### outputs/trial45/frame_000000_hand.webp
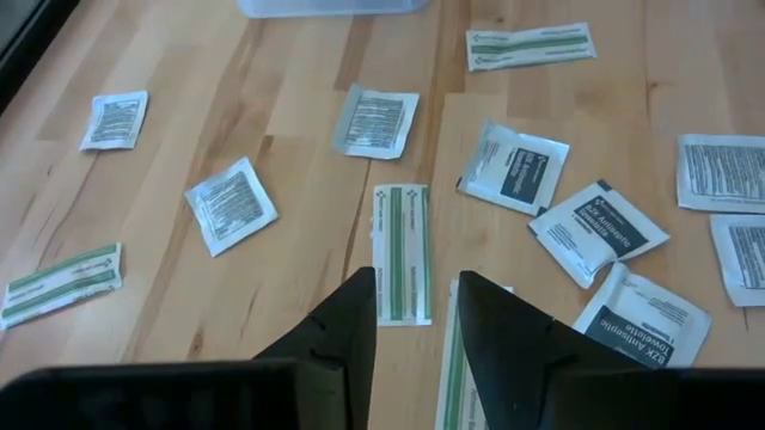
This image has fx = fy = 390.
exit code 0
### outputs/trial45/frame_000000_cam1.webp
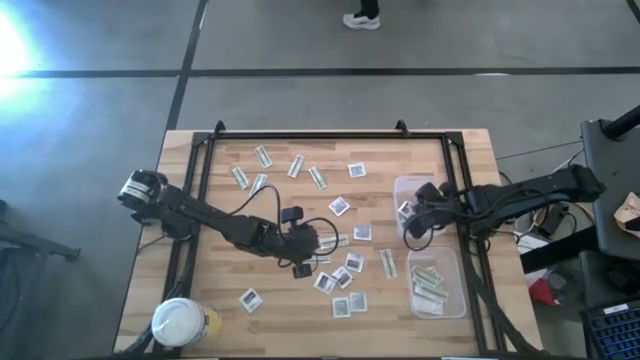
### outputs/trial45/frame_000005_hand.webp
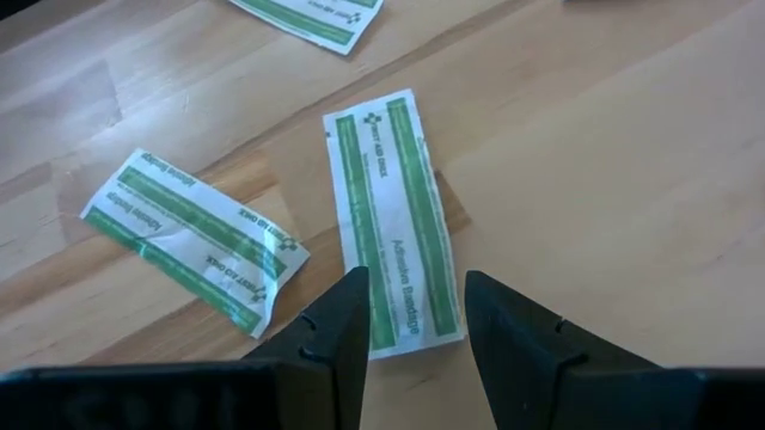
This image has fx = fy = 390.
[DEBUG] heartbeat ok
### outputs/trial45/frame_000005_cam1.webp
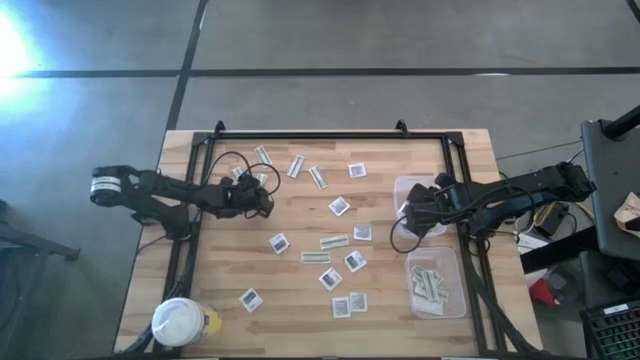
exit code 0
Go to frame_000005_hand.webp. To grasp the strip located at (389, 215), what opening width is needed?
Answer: around 3.5 cm
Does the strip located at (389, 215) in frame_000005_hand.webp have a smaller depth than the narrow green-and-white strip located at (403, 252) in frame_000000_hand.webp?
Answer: yes
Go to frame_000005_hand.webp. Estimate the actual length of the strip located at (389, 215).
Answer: around 8.9 cm
